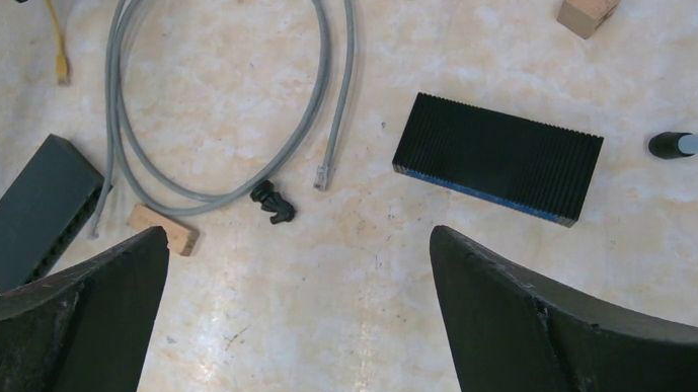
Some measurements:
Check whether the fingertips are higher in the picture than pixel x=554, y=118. No.
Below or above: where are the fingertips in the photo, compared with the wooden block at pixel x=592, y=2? Below.
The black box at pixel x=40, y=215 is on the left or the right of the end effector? Left.
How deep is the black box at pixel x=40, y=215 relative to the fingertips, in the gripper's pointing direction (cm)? Roughly 18.7 centimeters.
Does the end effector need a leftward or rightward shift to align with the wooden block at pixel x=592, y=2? Right.
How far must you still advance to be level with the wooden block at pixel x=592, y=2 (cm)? Roughly 23.7 centimeters.
